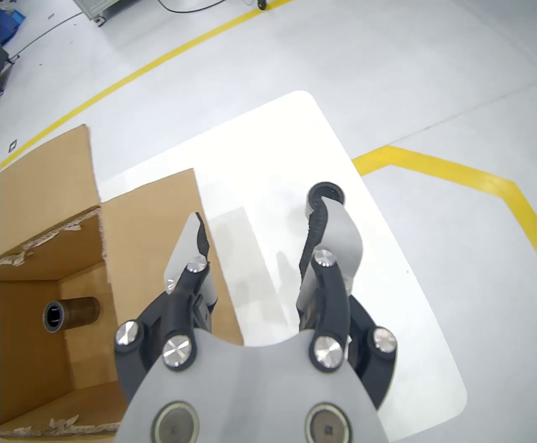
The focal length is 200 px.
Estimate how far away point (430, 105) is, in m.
0.953
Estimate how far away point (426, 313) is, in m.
0.268
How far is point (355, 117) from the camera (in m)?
1.031
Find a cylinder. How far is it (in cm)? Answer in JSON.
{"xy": [71, 313], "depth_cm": 31.1}
